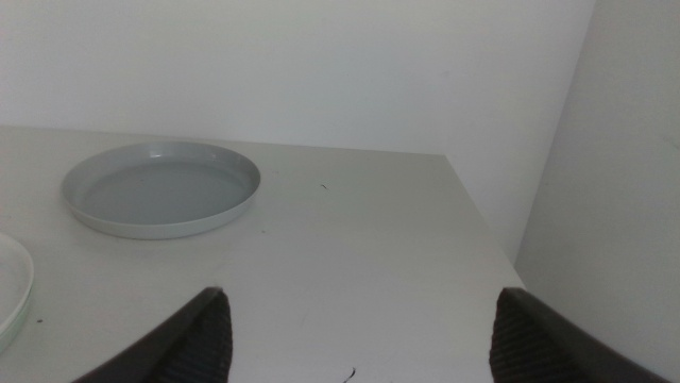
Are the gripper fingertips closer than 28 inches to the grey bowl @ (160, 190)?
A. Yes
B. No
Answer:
A. Yes
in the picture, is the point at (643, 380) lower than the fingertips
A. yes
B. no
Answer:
A. yes
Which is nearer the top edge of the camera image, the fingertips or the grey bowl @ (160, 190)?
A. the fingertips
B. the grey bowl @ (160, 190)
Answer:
B. the grey bowl @ (160, 190)
